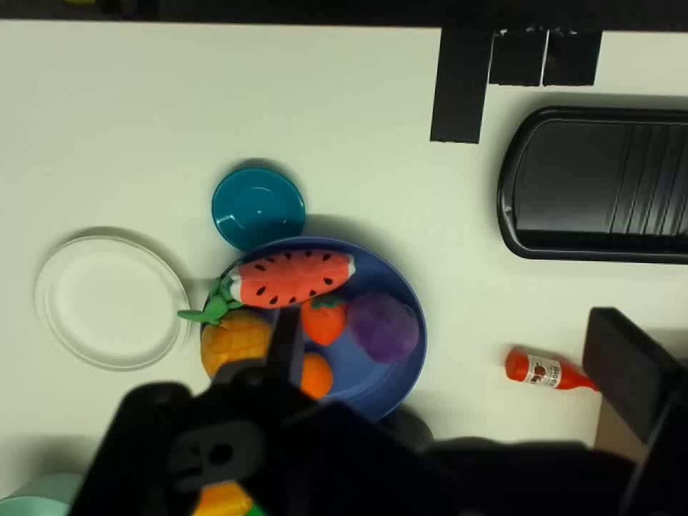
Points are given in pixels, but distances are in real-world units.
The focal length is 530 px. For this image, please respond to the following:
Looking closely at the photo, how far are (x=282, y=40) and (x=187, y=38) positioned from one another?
0.091m

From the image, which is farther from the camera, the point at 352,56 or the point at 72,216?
the point at 72,216

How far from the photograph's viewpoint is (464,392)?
0.641 metres

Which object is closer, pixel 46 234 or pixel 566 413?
pixel 46 234

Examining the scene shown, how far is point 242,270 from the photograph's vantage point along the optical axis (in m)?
0.505

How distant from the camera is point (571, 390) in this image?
63.8 centimetres

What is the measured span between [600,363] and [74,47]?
0.546m

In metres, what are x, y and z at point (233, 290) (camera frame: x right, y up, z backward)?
(-0.106, -0.031, -0.502)

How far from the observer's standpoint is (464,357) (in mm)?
624

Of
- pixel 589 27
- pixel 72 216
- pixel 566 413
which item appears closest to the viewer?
pixel 589 27

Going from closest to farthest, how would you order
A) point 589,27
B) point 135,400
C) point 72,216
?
point 135,400 → point 589,27 → point 72,216

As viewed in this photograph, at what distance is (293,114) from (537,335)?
0.371 meters

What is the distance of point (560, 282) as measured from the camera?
587 mm

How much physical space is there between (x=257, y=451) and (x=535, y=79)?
496 mm

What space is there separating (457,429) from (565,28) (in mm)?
467

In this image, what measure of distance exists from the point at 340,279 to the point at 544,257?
0.212 m

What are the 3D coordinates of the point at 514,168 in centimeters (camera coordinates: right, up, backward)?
(16.6, 8.7, -51.4)

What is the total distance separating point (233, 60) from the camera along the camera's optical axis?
51.3 centimetres

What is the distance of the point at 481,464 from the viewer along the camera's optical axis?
3.60 inches

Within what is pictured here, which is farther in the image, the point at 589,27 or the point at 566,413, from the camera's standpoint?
the point at 566,413

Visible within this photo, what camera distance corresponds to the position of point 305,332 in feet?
1.870

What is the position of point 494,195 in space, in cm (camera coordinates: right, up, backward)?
(15.8, 6.6, -55.4)

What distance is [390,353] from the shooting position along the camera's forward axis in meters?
0.535
